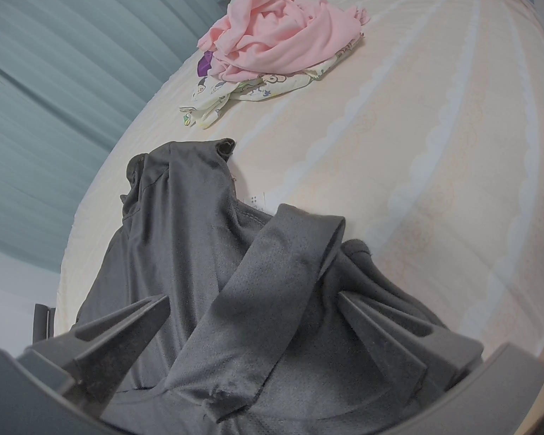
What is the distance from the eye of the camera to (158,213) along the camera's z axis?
21.6 centimetres

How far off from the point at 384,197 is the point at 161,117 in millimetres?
585

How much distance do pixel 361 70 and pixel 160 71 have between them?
4.897 ft

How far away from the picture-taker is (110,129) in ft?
3.141

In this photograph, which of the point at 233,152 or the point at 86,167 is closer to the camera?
the point at 233,152

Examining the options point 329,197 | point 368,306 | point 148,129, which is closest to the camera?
point 368,306

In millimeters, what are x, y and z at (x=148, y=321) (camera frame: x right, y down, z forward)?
(-54, 49, 66)

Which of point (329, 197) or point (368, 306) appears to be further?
point (329, 197)

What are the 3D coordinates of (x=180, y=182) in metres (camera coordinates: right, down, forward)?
(-0.116, -0.044, 0.212)

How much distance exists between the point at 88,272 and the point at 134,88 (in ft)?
4.373

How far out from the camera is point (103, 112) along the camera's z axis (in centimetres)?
85.5

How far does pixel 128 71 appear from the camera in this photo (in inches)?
31.37

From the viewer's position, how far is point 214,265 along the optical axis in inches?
5.52

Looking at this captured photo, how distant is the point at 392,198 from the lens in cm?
10.8

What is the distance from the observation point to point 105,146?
1.002 meters

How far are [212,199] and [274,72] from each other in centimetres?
16.7

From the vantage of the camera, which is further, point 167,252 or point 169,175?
point 169,175

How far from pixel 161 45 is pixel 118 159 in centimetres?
103.2

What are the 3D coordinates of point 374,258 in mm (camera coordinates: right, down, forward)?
(61, 25, 102)

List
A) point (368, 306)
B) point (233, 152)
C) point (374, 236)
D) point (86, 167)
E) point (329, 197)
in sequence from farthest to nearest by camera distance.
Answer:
1. point (86, 167)
2. point (233, 152)
3. point (329, 197)
4. point (374, 236)
5. point (368, 306)

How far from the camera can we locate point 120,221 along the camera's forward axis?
291 millimetres

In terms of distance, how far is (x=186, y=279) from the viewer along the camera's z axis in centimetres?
15.1
